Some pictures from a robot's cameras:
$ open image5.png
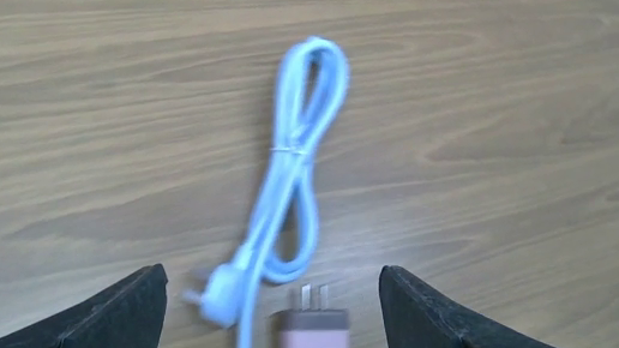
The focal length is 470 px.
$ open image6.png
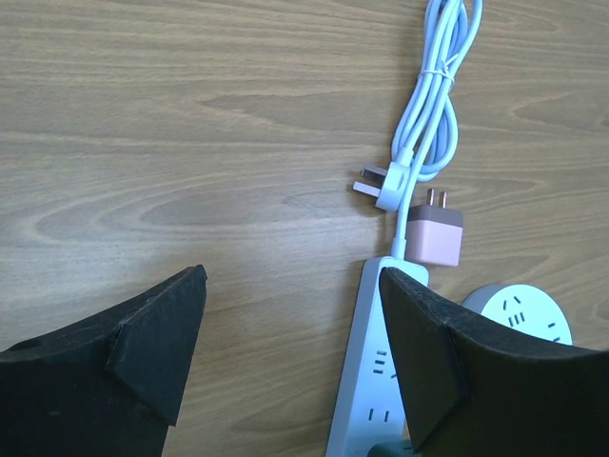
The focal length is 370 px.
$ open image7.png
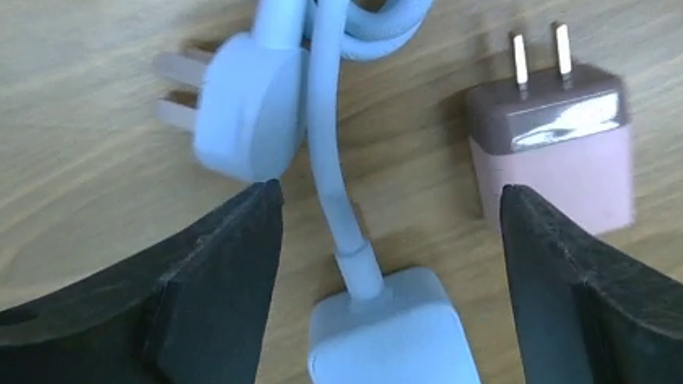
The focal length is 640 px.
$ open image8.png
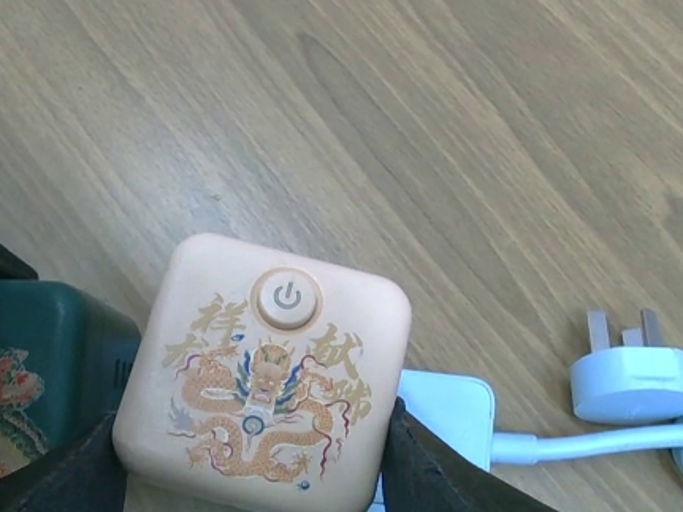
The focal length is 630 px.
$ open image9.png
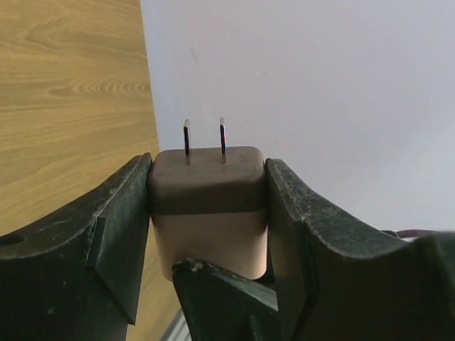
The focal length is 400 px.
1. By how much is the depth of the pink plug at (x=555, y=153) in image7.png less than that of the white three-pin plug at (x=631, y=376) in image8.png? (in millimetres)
29 mm.
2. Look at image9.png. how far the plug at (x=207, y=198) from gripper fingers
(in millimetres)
22 mm.
